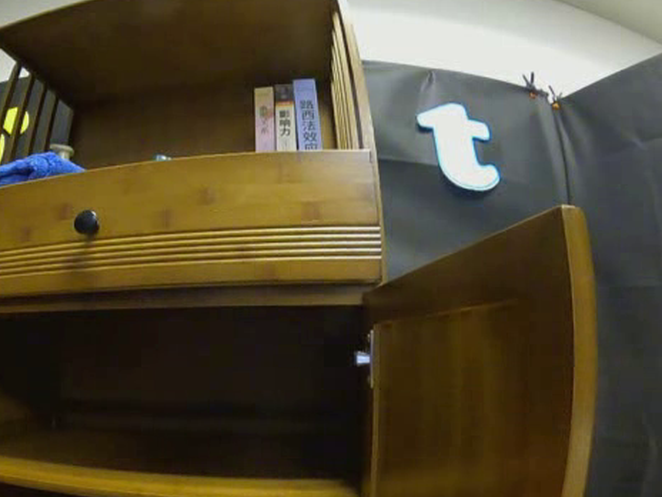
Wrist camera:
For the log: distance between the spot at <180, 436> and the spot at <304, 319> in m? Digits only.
0.330
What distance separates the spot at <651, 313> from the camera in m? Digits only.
0.839
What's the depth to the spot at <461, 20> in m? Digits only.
1.354
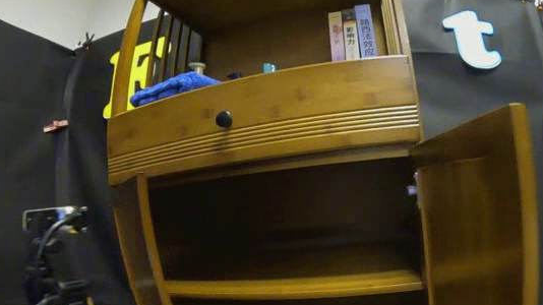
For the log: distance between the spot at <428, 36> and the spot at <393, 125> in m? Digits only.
0.830
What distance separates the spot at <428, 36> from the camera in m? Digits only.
1.023
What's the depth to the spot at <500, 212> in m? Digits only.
0.168
